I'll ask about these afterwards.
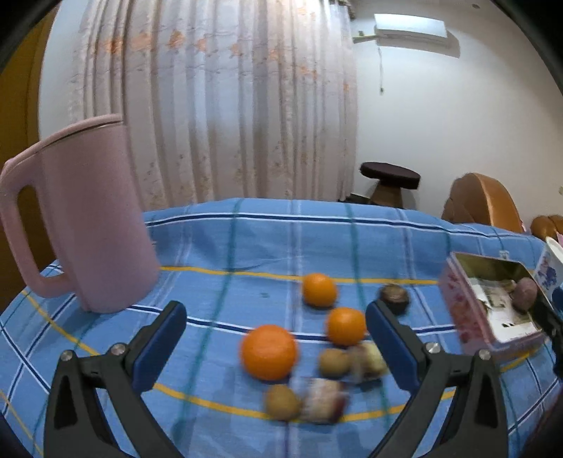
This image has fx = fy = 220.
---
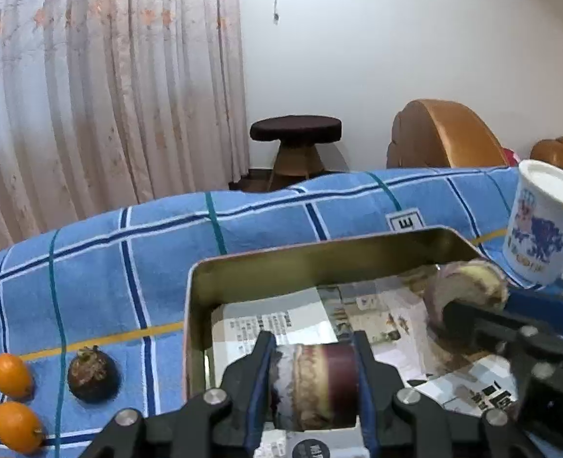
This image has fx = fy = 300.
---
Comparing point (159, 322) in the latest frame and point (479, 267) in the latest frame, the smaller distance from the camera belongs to point (479, 267) in the latest frame.
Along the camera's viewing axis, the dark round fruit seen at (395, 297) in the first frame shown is 19.5 centimetres out.
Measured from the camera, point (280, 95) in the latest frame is 222.4 centimetres away.
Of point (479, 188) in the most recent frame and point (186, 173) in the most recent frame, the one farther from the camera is point (186, 173) in the most recent frame.
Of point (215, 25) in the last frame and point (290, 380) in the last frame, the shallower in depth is point (290, 380) in the last frame.
